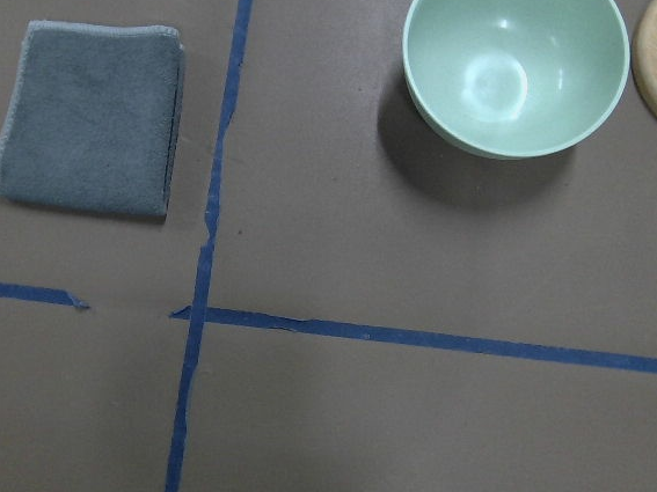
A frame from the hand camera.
Input: Give me the depth of the point at <496, 105>.
A) 36.7 centimeters
B) 20.0 centimeters
Output: A
Input: Estimate the distance between the camera and the point at <395, 445>.
A) 20.5 centimeters
B) 34.9 centimeters
Output: B
Input: depth from camera for the point at <110, 214>
A) 36.2 centimeters
B) 54.9 centimeters
C) 23.9 centimeters
Output: A
